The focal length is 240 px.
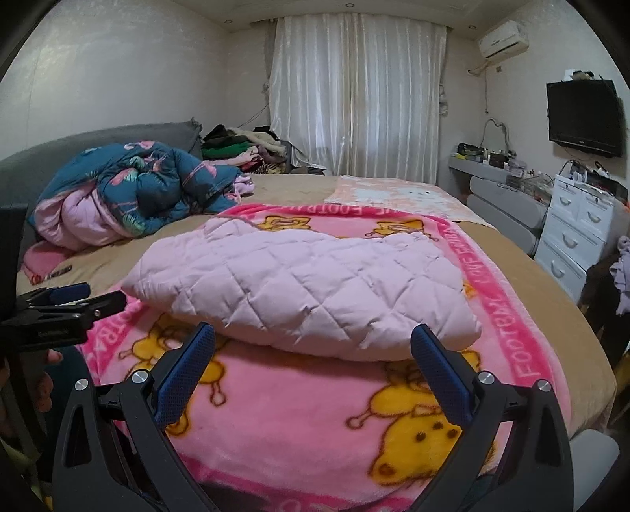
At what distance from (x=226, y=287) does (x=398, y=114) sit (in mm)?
2895

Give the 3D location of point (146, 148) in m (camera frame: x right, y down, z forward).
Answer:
(-0.835, -0.550, 0.901)

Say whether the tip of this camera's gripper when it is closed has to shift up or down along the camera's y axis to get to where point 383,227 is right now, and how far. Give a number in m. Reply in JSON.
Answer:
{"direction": "up", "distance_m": 0.142}

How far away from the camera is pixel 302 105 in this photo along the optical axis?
8.184 ft

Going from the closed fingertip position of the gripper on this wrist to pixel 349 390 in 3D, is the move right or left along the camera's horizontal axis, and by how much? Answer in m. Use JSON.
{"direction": "right", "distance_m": 0.046}

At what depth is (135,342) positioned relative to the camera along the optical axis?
0.334 m

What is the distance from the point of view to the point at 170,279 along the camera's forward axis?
34.5cm

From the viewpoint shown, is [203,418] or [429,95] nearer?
[203,418]

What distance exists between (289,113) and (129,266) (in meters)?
2.677

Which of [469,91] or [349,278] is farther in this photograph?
[469,91]

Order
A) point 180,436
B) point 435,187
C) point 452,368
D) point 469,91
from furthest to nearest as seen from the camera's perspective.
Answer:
point 469,91
point 435,187
point 180,436
point 452,368

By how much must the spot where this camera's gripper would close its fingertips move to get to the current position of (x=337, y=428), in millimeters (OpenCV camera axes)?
(27, 167, 108)

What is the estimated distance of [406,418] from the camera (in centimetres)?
23.5

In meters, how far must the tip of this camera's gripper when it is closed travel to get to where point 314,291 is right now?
0.195

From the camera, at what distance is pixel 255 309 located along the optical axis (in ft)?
1.031

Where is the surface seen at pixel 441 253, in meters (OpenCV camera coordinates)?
(0.247, -0.009, 0.419)

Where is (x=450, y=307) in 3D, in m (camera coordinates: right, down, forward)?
(0.183, 0.064, 0.281)

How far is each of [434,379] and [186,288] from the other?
0.350 meters

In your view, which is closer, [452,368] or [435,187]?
[452,368]

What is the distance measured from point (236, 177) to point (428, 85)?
8.330ft

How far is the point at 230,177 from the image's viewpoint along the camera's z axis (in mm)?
1146

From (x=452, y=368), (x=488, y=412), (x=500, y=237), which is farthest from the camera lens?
(x=500, y=237)

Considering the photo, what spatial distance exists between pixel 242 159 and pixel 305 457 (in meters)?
2.289

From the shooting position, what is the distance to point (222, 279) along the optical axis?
0.338 m

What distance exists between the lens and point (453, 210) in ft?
3.376

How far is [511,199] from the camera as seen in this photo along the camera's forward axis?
4.304 feet

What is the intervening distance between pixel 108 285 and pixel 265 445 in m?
0.595
